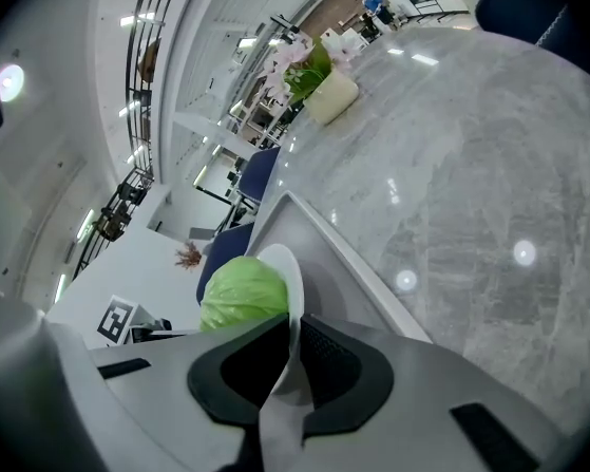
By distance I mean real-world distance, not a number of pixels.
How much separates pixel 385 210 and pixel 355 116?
22.4 centimetres

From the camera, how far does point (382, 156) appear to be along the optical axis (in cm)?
15.6

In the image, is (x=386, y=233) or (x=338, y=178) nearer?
(x=386, y=233)

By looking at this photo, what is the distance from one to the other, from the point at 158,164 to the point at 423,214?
4.82m

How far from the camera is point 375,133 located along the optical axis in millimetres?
181

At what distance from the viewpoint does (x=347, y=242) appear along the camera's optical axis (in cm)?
15.4

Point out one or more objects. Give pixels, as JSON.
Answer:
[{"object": "plate", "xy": [285, 270]}]

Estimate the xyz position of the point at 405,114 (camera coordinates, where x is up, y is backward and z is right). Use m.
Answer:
(0.148, -0.144, 0.134)

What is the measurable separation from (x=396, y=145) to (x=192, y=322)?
10.227 feet

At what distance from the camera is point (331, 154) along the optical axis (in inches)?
9.98

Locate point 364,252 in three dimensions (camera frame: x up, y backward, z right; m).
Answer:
(-0.015, -0.134, 0.061)

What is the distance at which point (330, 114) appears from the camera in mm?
296

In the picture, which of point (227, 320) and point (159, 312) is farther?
point (159, 312)

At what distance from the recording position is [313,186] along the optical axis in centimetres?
26.0

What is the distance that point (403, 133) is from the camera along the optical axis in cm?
14.0

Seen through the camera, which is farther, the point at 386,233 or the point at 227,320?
the point at 386,233

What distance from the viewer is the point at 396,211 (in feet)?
0.40

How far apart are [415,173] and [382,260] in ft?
0.27
